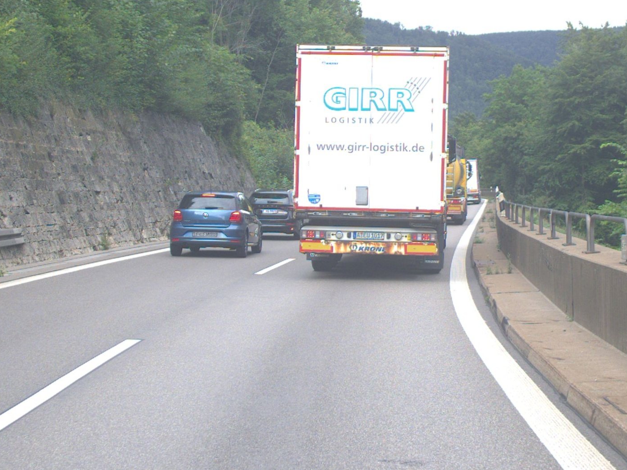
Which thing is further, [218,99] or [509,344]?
[218,99]

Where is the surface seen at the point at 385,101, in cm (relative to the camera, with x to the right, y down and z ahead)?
(117, -215, 2486)

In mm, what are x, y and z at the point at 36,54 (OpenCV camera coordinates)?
(-6032, -3908, 33377)

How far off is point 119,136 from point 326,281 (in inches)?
588

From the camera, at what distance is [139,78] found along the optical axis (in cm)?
4386

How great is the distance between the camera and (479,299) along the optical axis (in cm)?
2261

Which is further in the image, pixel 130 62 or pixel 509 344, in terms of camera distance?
pixel 130 62

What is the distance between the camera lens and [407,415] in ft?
35.0

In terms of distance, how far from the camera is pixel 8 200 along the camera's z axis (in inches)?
1137

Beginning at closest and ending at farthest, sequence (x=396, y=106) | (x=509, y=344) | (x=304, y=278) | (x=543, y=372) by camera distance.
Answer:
(x=543, y=372) → (x=509, y=344) → (x=396, y=106) → (x=304, y=278)

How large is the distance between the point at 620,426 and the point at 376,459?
1619mm

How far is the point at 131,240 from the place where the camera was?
37.4 meters

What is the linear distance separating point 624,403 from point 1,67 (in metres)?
22.1

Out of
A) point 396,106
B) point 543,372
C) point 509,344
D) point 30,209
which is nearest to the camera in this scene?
point 543,372

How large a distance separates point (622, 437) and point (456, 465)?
1.20 meters

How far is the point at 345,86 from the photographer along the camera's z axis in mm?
24903

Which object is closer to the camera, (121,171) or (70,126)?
(70,126)

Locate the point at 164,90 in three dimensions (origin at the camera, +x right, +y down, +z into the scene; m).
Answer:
(-4.43, -4.28, 45.54)

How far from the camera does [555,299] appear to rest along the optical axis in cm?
2024

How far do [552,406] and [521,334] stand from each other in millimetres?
4821

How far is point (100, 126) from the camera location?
38.6 metres

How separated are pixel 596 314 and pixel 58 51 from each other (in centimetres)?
2310

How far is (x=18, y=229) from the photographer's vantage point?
28.9m
